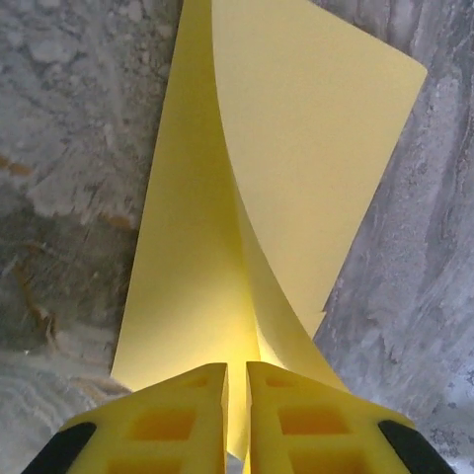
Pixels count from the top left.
The gap from the gripper tips to the paper seen at (x=206, y=218) is around 4.1 cm.
